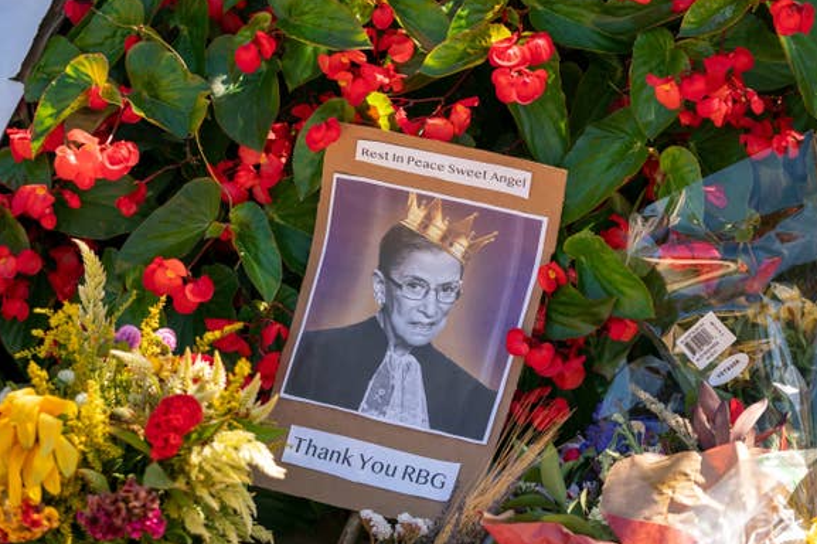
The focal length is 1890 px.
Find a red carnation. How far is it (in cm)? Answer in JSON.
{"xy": [172, 424], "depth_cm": 144.4}
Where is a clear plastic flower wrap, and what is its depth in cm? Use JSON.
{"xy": [772, 284], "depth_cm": 169.2}
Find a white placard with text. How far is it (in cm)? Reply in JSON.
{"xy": [370, 463], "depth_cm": 178.3}
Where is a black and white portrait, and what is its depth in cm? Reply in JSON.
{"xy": [415, 306], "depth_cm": 180.3}
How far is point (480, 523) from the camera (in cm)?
162.2
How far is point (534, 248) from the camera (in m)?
1.775
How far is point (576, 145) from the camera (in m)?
1.757
